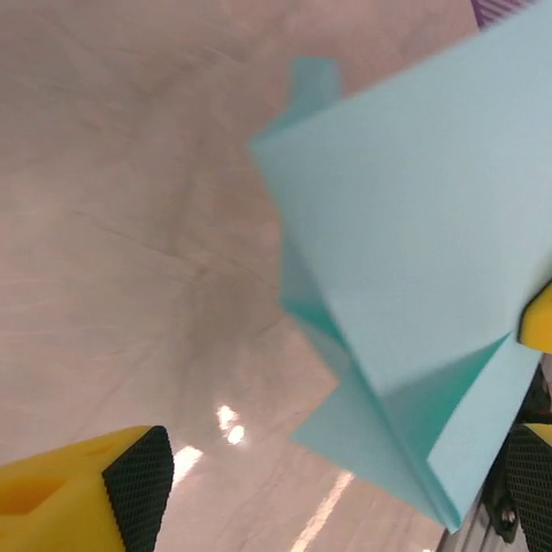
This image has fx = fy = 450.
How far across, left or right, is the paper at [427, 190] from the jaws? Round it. From here, 2 cm to the right.
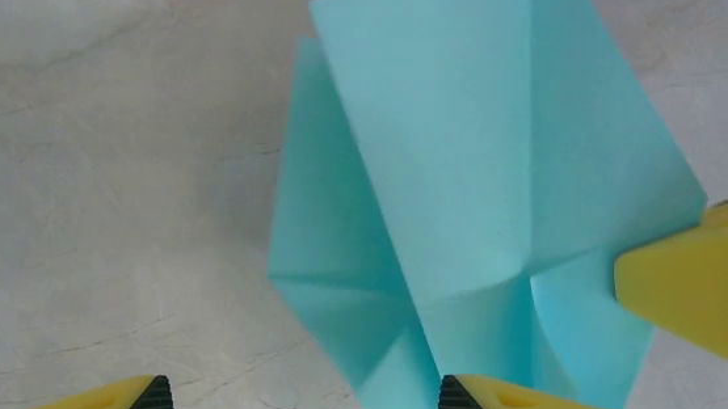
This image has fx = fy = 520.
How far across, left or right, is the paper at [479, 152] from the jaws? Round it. From here, 5 cm to the right.
